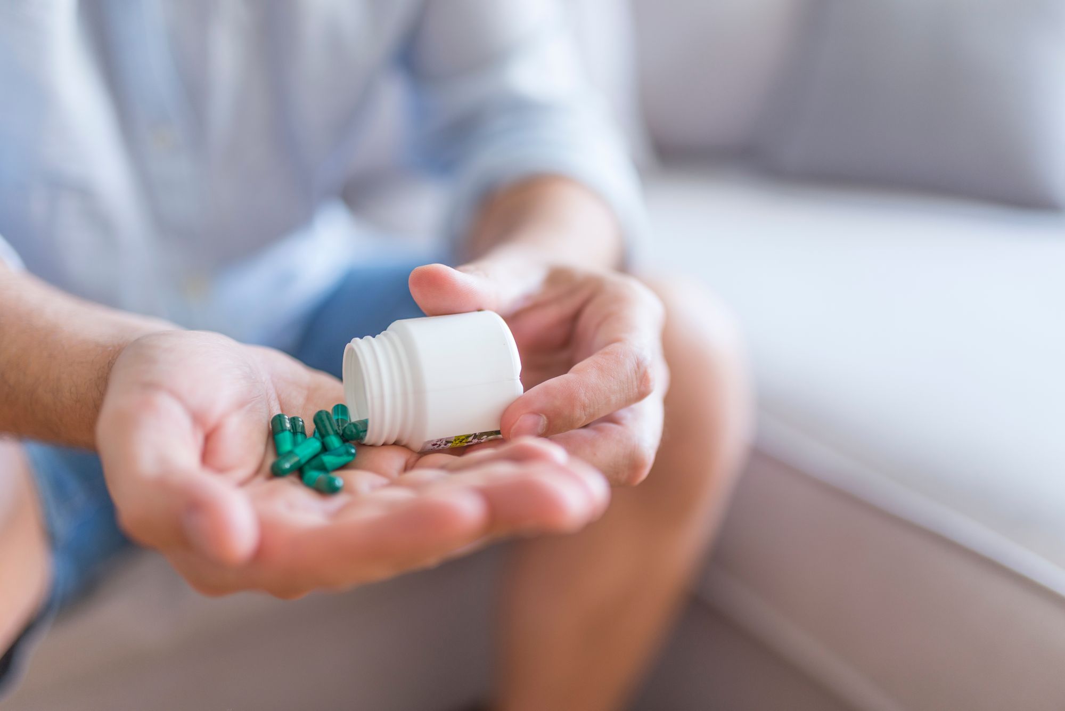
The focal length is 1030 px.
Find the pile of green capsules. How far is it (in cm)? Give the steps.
Position in the image: (316, 447)
Edge pixels: (270, 465), (365, 431)
Apparent size = √((365 - 270)² + (465 - 431)²) = 101 px
True size ≈ 3.6 cm
Distance from the camera = focal length · true size / apparent size = 1030 · 3.6 / 101 = 36.7 cm
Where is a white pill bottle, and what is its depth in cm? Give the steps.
Position in the image: (432, 381)
Edge pixels: (345, 396), (519, 364)
Apparent size = √((519 - 345)² + (396 - 364)²) = 177 px
True size ≈ 6.3 cm
Distance from the camera = focal length · true size / apparent size = 1030 · 6.3 / 177 = 36.7 cm
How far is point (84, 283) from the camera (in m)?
0.519
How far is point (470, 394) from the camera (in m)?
0.370
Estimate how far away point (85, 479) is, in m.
0.494
